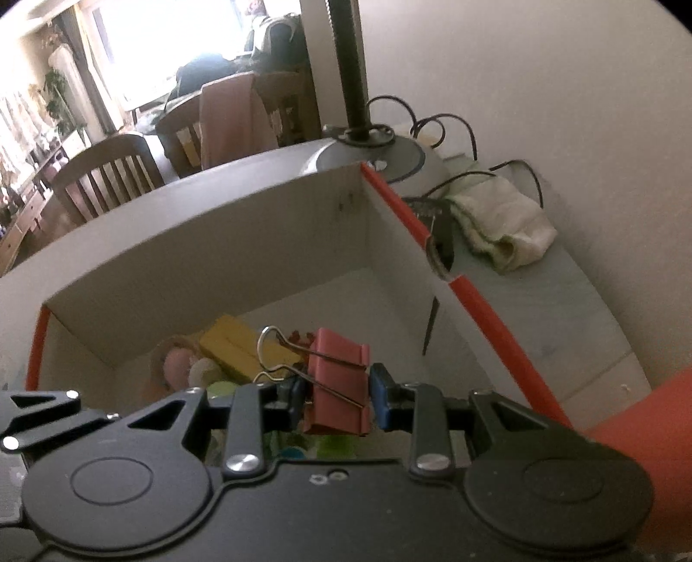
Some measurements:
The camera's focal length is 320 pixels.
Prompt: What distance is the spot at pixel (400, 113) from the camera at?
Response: Roughly 0.642 metres

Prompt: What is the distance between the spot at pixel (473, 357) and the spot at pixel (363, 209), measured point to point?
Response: Roughly 0.131 metres

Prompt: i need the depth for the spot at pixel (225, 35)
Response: Roughly 2.739 metres

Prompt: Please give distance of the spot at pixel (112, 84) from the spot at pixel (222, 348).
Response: Roughly 4.643 metres

